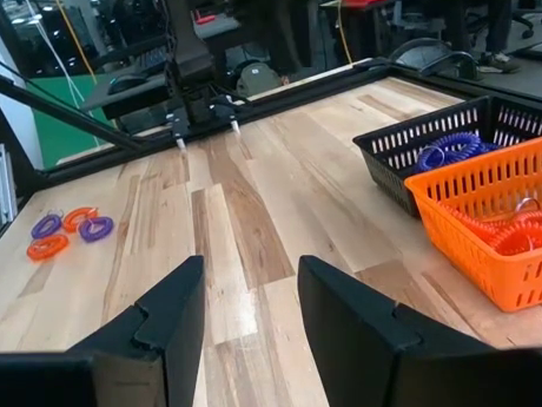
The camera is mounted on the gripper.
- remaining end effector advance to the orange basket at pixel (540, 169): 20.0cm
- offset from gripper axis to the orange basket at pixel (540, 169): 24.5cm right / 2.4cm down
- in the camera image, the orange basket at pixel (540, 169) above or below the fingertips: above
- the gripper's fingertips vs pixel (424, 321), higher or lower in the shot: higher
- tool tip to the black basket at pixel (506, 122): 39.9cm
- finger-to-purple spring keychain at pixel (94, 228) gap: 44.3cm
